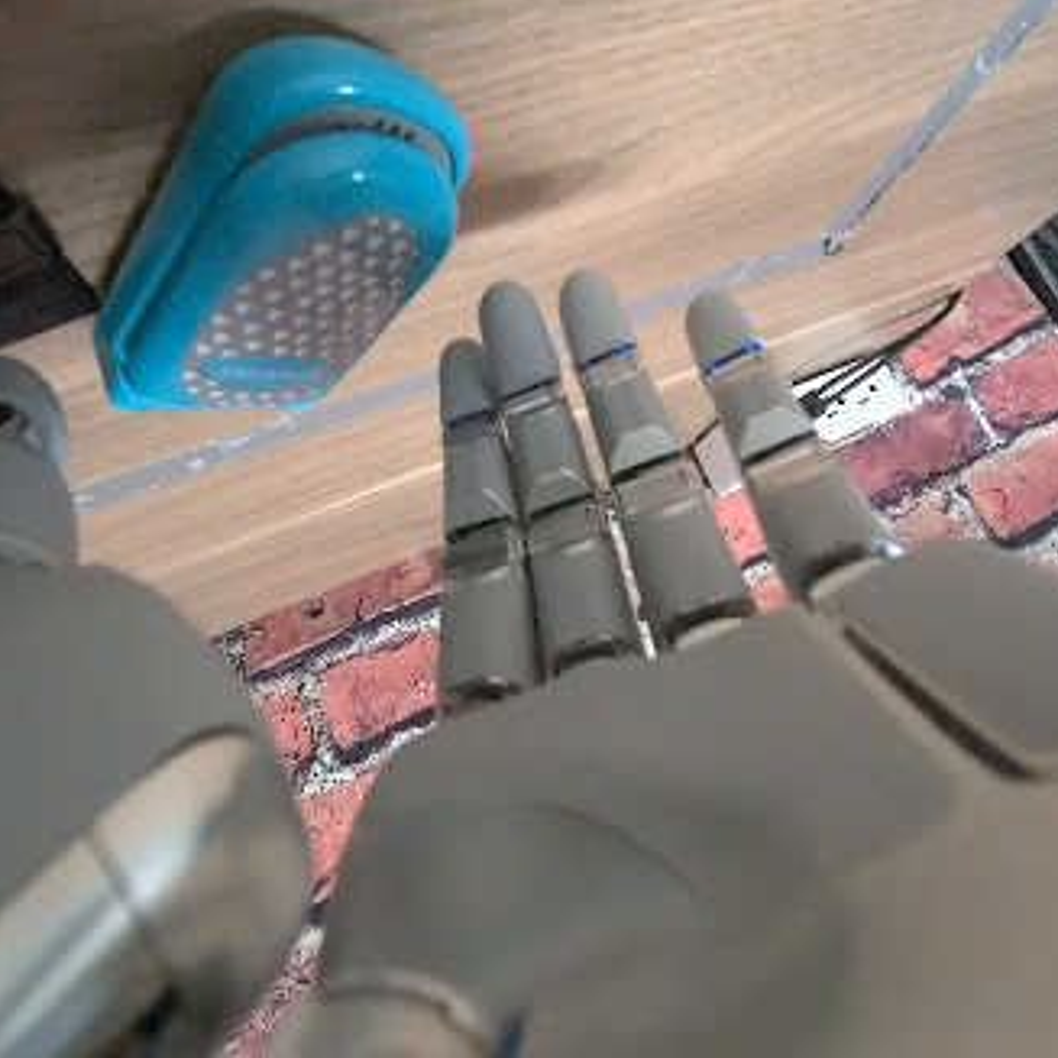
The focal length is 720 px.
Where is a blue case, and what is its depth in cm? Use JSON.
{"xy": [296, 231], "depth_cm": 12.5}
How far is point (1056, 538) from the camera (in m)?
0.574
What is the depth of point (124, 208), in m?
0.143
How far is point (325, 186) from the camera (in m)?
0.121
